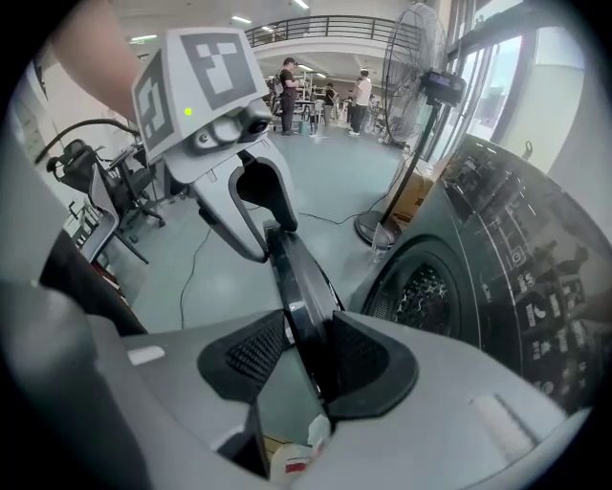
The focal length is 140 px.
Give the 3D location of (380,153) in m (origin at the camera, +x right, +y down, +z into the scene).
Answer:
(1.403, -1.719, 2.401)

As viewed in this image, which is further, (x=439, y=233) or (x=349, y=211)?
(x=349, y=211)

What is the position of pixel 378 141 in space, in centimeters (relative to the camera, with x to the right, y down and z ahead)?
(177.9, -255.6, 303.4)

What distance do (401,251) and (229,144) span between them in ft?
1.550

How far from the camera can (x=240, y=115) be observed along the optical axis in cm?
8.3

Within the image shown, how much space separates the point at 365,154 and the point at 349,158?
0.472 m

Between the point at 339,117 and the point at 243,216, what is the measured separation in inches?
211.50

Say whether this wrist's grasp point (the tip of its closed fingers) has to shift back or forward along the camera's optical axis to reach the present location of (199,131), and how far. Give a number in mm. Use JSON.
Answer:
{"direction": "back", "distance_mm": 35}

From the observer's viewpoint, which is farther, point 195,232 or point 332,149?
point 332,149

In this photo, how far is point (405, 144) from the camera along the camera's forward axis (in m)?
2.578

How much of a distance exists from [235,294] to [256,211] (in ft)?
2.366

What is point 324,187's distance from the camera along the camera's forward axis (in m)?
1.499

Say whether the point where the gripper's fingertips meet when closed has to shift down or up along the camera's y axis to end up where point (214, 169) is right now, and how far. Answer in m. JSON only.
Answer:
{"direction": "up", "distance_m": 0.108}

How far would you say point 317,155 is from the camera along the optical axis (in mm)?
2078

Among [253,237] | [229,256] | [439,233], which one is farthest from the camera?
[229,256]

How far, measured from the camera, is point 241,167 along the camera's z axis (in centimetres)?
11.2

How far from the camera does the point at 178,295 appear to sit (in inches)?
28.80

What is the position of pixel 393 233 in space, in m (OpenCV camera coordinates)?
(0.693, -0.060, 1.076)

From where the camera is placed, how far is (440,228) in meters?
0.217

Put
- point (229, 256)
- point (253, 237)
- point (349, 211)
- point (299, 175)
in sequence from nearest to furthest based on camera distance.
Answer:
point (253, 237) < point (229, 256) < point (349, 211) < point (299, 175)

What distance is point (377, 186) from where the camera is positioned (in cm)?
157.9

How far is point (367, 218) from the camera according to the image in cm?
115.9

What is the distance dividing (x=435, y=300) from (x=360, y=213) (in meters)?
1.034

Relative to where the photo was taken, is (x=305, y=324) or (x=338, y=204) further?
(x=338, y=204)

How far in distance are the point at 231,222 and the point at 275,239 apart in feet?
0.185

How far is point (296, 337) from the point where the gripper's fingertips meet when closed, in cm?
2.7

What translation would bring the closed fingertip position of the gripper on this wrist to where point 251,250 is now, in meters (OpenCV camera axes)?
(-0.046, -0.045, 0.022)
